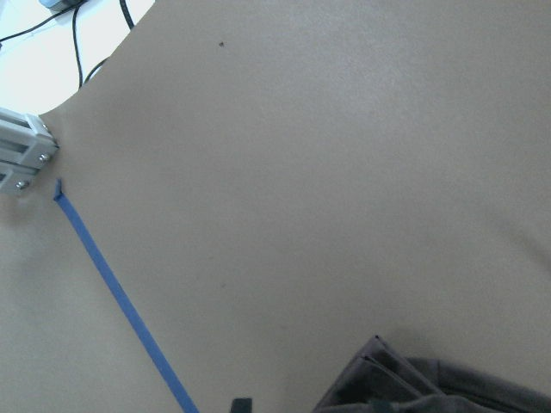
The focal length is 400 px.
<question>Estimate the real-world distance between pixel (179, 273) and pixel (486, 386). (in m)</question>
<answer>0.204 meters.</answer>
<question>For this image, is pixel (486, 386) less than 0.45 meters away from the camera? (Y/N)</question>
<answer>Y.</answer>
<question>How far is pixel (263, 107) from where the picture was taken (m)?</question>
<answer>0.281 meters.</answer>
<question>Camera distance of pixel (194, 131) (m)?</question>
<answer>0.299 meters.</answer>
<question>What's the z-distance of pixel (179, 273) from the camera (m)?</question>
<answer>0.289 meters.</answer>
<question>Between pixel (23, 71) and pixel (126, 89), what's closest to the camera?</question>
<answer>Pixel (126, 89).</answer>
